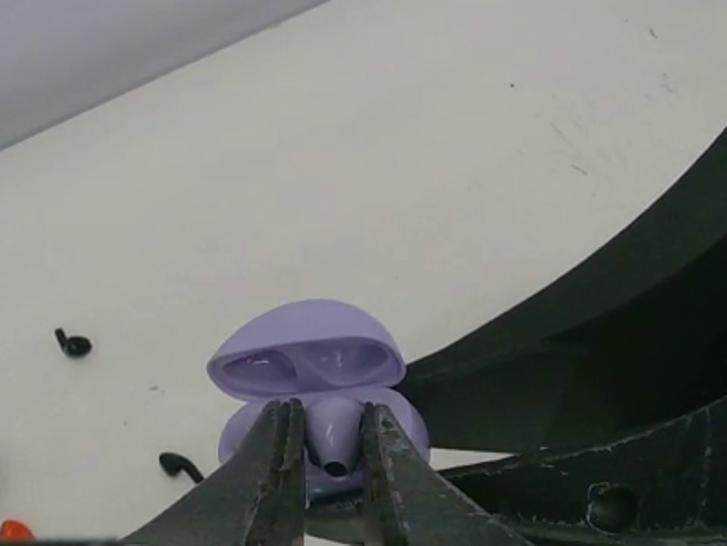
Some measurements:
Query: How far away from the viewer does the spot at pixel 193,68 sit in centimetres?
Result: 62.7
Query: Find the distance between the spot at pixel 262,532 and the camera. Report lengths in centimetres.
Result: 8.0
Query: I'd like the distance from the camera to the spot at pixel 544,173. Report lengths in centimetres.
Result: 50.5
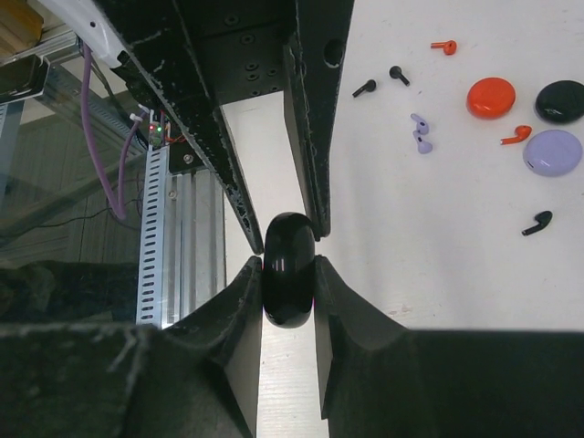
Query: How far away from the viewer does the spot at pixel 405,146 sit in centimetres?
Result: 42.4
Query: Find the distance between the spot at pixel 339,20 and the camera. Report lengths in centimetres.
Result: 11.1
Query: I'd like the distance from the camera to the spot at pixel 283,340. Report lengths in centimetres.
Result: 39.5
